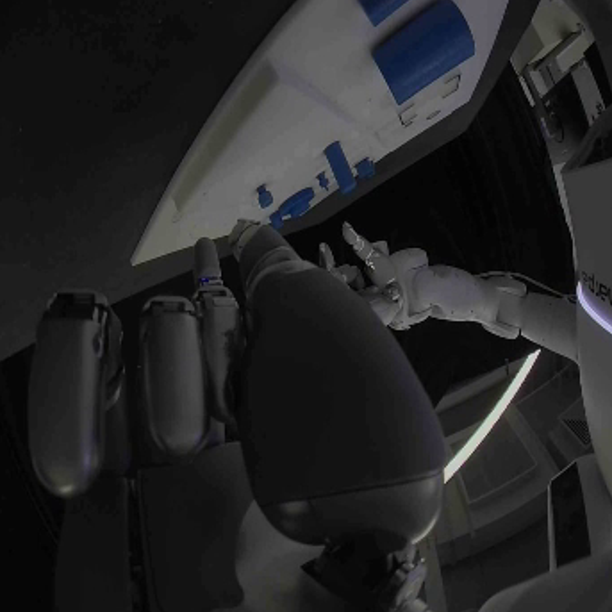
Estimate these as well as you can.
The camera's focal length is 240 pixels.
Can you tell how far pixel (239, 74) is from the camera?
10 cm.
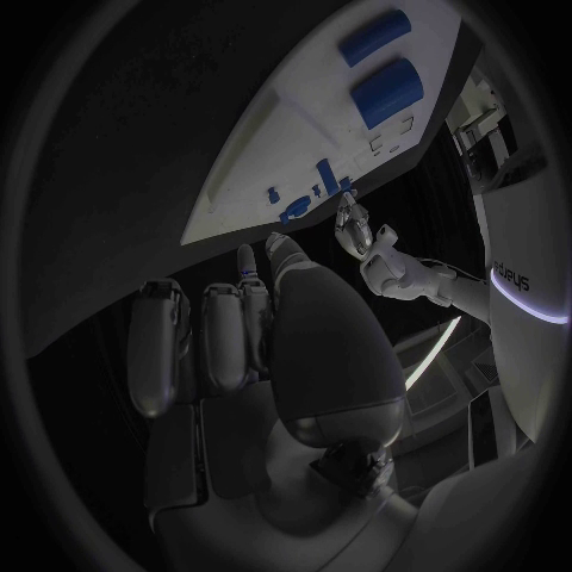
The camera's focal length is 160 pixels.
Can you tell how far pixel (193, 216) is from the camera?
17 cm.
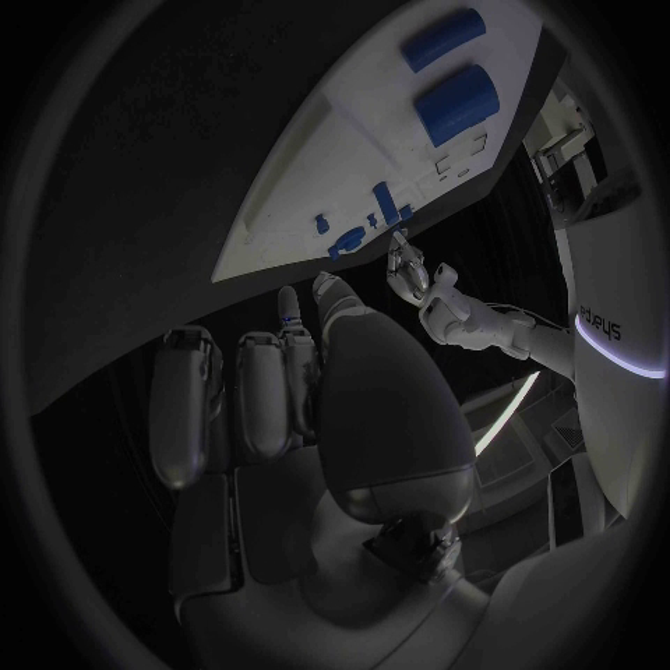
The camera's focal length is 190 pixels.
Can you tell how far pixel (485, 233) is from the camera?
106 cm.
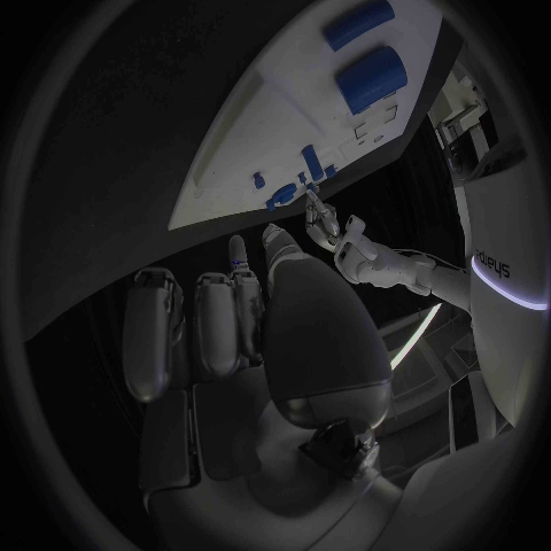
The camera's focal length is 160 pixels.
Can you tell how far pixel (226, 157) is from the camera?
12 cm.
